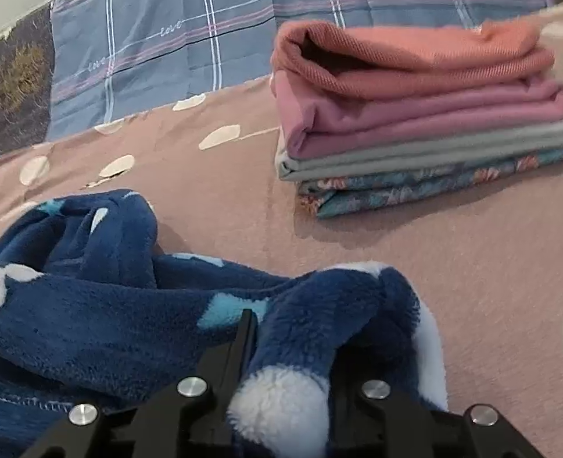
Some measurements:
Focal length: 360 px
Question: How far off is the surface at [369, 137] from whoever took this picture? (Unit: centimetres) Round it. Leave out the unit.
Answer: 18

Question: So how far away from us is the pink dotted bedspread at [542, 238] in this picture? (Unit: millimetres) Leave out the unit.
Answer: 140

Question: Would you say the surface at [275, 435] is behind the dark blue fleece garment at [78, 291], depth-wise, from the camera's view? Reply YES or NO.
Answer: NO

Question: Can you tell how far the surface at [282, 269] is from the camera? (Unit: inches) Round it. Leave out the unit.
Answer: 7

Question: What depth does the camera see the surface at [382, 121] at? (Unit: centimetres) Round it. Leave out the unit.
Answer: 18

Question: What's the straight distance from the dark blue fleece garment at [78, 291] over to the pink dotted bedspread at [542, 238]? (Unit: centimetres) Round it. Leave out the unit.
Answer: 21

